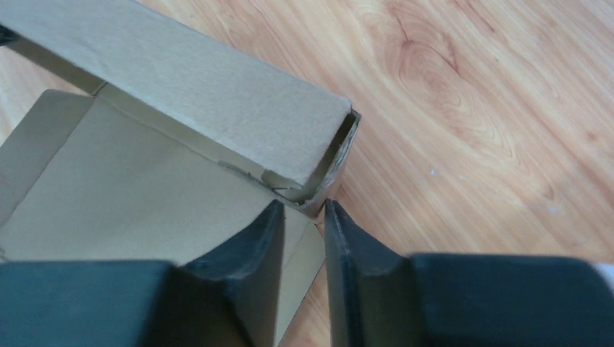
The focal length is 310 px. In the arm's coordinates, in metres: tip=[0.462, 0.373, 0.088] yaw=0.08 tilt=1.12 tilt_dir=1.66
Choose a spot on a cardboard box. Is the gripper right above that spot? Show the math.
Cardboard box: at (148, 163)
Where the gripper would land: (298, 221)
Offset right in the picture ~ -0.111 m
Offset up in the picture ~ 0.043 m
Picture right, in the arm's axes = (cos(yaw), sin(yaw)) = (cos(0.08), sin(0.08)) = (0.997, 0.080)
Picture up, in the arm's axes = (-sin(yaw), cos(yaw)) = (-0.080, 0.997)
Move = offset right * picture right + offset up * picture up = -0.111 * (0.997, 0.080) + 0.043 * (-0.080, 0.997) = (-0.114, 0.034) m
New position = tip + move = (0.462, 0.373) + (-0.114, 0.034) = (0.348, 0.407) m
Length of the move = sqrt((-0.114)**2 + 0.034**2) = 0.119 m
Lined up (within 0.02 m)? 0.119 >= 0.02, so no
